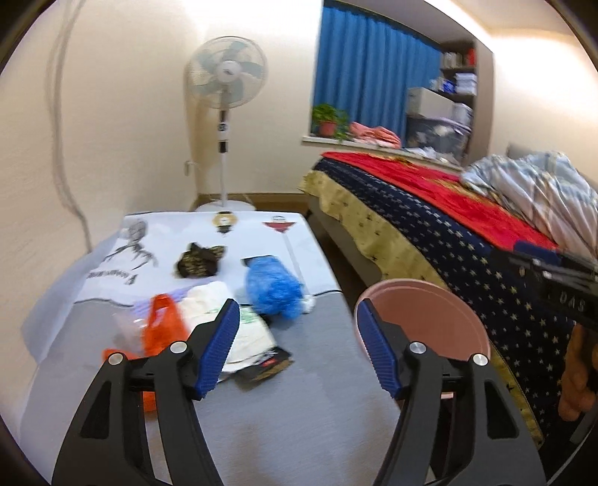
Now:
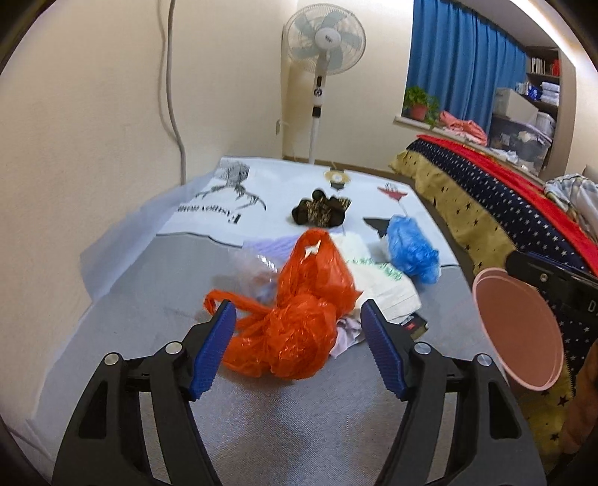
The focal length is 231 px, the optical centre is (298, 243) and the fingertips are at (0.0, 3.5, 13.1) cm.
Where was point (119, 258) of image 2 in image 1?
[50, 325]
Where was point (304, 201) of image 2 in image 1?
[184, 255]
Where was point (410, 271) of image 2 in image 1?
[272, 310]
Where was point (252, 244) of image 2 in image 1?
[140, 304]
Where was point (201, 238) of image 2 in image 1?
[104, 302]
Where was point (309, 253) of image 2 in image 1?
[160, 313]
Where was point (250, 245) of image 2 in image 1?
[138, 305]
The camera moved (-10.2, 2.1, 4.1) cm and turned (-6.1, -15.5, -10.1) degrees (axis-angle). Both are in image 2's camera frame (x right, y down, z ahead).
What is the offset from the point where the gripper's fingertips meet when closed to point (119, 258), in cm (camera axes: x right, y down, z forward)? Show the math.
Same point in image 1: (50, 325)
Lens distortion: too large to triangulate
Estimated depth ≈ 23.3 cm
Right of the camera ≈ -23.5 cm
Down from the camera ≈ 1.9 cm
From the fingertips = (right, down, depth) − fingertips = (-23.5, 1.9, 23.3) − (0.0, 3.5, 13.1) = (-23.5, -1.6, 10.2) cm
If I closed now, would that point be between the fingertips? no
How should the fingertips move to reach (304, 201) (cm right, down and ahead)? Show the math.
Same point in image 1: (184, 255)
Lens distortion: too large to triangulate
Estimated depth ≈ 36.5 cm
Right of the camera ≈ 0.8 cm
Down from the camera ≈ -6.8 cm
From the fingertips = (right, down, depth) − fingertips = (0.8, -6.8, 36.5) − (0.0, 3.5, 13.1) = (0.8, -10.3, 23.4) cm
If I closed now, would that point be between the fingertips? no
